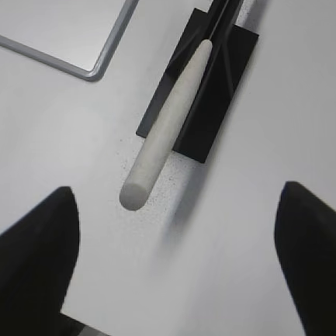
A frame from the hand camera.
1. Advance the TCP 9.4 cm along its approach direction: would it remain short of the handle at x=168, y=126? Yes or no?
Yes.
